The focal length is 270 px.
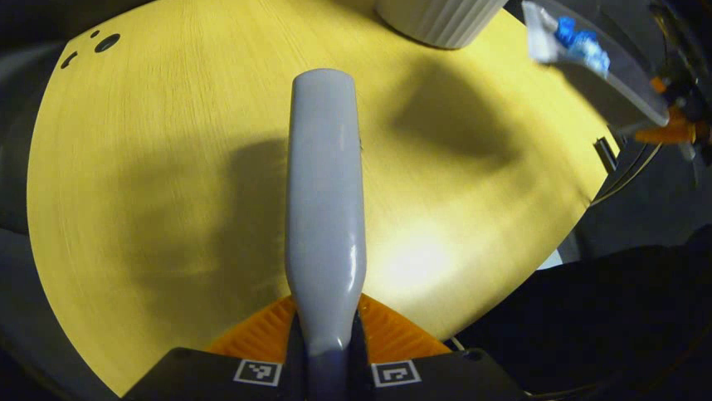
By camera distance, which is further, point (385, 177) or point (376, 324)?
point (385, 177)

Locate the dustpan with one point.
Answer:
[587,71]

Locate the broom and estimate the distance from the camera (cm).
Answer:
(324, 188), 11.0 cm

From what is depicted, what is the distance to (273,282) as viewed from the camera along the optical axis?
0.189 m

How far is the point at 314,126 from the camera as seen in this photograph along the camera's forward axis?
11.6 cm

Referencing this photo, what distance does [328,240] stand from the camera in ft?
0.347

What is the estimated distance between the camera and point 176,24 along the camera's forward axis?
22.4 centimetres

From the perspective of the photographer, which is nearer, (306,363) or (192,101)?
(306,363)

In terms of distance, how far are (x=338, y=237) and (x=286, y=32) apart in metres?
0.297

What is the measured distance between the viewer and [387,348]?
0.092 metres

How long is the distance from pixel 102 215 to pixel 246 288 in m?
0.161

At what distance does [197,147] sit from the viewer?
20.1 cm

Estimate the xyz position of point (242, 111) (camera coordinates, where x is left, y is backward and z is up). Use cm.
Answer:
(10.5, -21.7, 9.3)

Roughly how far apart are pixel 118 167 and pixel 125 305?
5.89 inches

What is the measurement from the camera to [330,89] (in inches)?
4.83

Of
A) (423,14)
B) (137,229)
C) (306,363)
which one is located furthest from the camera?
(423,14)

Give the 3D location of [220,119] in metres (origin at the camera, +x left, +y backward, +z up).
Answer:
(0.125, -0.211, 0.083)

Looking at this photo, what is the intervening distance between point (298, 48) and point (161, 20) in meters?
0.242

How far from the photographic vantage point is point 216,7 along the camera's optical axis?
0.244m
